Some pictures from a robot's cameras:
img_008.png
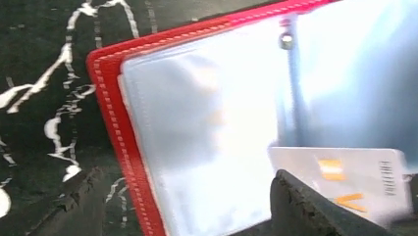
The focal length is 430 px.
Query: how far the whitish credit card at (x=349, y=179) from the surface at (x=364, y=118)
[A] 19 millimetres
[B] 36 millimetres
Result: B
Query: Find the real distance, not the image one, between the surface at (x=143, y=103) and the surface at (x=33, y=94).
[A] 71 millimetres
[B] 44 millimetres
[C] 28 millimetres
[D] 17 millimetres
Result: B
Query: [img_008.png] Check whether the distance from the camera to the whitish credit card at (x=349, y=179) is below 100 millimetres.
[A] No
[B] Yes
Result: A
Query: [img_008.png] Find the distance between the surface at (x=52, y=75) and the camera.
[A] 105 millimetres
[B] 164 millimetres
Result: B
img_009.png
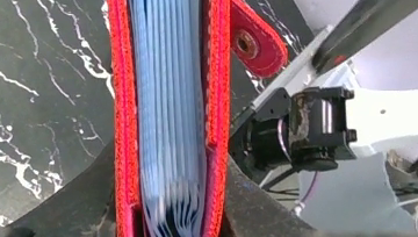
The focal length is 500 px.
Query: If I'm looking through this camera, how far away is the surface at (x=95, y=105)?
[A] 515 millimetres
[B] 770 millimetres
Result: A
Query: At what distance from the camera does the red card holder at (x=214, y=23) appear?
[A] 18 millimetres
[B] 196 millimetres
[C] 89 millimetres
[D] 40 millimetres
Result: C
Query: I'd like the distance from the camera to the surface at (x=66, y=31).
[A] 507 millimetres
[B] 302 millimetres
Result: A
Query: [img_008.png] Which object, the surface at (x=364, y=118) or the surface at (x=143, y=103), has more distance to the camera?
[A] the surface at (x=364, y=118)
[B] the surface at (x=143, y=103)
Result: A
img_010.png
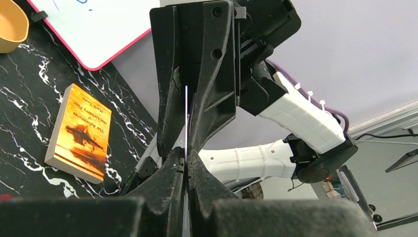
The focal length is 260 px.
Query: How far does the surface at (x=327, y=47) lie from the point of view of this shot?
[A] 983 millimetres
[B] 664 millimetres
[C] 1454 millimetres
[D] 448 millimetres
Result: B
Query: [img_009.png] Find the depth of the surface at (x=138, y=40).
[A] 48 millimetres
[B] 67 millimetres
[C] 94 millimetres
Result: C
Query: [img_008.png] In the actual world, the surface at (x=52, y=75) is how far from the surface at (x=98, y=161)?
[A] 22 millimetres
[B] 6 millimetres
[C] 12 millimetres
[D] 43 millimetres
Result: D
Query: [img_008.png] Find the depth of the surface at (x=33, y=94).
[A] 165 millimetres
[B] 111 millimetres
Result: A
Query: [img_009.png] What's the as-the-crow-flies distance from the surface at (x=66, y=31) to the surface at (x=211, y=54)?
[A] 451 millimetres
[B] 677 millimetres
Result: A
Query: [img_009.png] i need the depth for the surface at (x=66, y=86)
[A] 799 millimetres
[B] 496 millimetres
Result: B
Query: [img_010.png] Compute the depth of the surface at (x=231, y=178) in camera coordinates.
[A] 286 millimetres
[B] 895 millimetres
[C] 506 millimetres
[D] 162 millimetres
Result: C
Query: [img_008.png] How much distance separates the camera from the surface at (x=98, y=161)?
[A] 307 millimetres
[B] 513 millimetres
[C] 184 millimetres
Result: C
